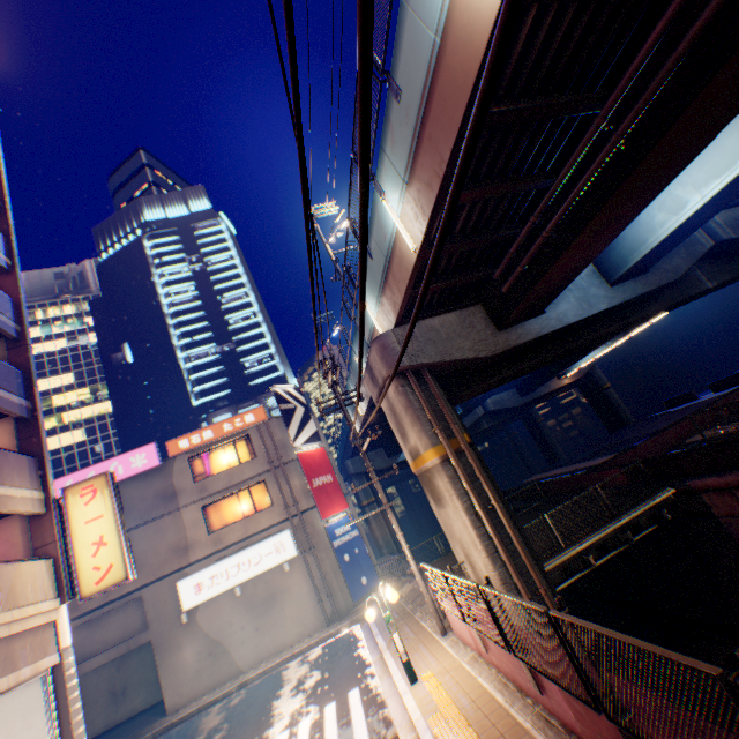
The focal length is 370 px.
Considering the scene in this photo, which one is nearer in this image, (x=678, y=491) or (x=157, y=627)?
(x=678, y=491)

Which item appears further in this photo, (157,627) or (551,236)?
(157,627)

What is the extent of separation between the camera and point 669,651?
9.90 feet

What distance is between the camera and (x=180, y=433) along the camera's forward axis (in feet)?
162

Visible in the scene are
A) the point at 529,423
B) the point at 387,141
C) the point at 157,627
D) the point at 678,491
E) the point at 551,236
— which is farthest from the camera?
the point at 529,423

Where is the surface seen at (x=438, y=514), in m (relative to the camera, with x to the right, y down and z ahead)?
(2.51, 5.29, 13.48)

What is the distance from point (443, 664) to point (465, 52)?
13243 mm

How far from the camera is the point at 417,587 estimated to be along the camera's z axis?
17109 millimetres

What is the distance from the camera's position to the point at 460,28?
18.7ft

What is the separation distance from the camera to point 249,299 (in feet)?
192

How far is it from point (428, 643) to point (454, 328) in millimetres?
10066

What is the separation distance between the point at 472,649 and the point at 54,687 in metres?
11.0

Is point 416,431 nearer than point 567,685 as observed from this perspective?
No

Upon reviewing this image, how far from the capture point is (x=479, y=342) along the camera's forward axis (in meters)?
13.0

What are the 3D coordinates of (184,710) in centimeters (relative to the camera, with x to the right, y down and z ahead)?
(-835, 1537, 1664)

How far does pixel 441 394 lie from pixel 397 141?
7583 mm

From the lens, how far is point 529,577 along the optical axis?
1076 cm

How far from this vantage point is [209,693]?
17.4 metres

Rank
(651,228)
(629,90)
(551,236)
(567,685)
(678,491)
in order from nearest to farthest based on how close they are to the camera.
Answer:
(567,685) → (629,90) → (551,236) → (651,228) → (678,491)

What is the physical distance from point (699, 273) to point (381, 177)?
17093 millimetres

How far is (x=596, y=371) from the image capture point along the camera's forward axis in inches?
1745

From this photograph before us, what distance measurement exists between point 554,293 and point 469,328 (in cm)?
300

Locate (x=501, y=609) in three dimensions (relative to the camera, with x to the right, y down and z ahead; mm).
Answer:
(2206, 3997, 6164)
